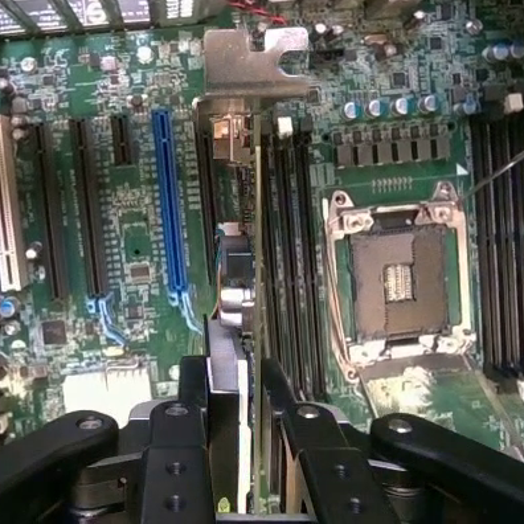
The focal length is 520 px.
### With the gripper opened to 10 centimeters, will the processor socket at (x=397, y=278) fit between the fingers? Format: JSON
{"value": true}

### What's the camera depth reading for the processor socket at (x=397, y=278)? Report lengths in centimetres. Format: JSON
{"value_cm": 27.2}

